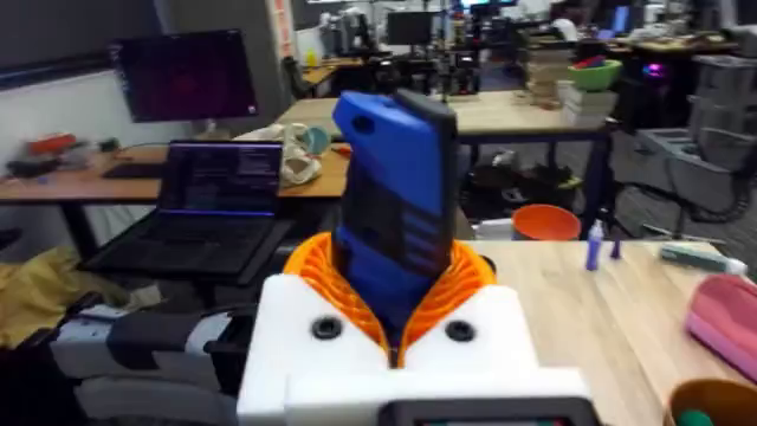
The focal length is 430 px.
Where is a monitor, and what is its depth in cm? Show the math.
Pixel: (182, 71)
Opposite edges: (179, 35), (186, 120)
Size in pixels = sqrt((186 - 179)^2 + (120 - 35)^2) = 85 px
Physical size: about 34.2 cm
Distance = focal length * physical size / size in pixels = 430 * 34.2 / 85 = 173.0 cm
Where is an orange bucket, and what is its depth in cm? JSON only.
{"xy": [545, 223], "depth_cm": 106.4}
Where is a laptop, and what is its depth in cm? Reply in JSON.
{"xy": [204, 231], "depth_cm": 98.3}
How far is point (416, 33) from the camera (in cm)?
436.7
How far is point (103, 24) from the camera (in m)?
2.39
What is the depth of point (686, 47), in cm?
374.8
